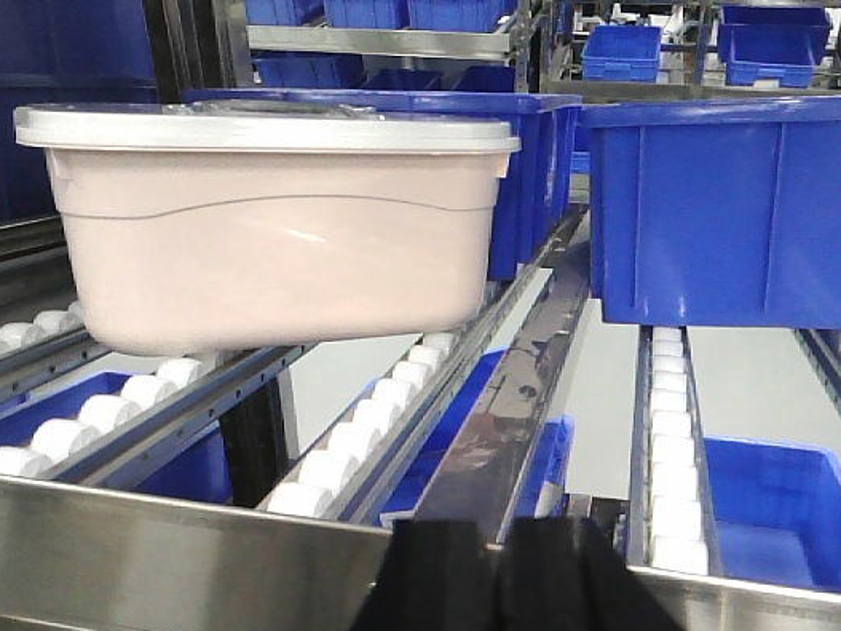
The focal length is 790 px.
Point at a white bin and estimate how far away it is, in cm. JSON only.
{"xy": [283, 240], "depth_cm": 49.0}
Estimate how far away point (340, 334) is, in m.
0.538
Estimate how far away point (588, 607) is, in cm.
9.5
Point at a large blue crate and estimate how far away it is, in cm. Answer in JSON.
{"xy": [793, 208], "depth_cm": 59.7}
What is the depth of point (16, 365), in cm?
55.3
